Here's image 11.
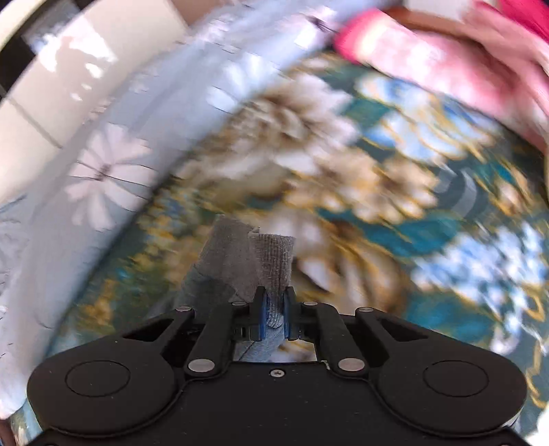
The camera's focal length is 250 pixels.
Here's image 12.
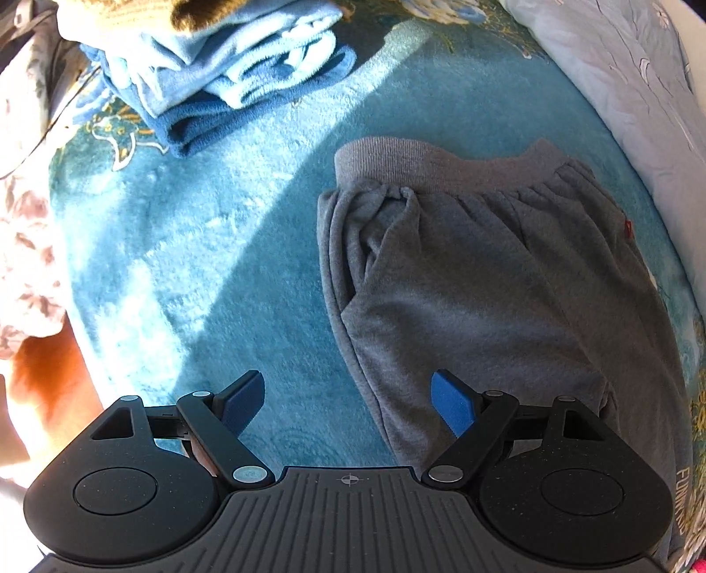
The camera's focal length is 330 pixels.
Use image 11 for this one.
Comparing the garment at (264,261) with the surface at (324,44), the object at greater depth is the surface at (324,44).
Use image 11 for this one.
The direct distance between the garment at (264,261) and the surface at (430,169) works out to 0.19m.
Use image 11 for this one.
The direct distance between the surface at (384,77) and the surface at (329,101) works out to 0.09m.
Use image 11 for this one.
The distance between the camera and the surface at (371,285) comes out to 0.19m.
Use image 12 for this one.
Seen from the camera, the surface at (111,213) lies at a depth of 0.20m.
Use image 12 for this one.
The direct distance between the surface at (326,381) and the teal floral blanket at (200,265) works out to 0.12m.
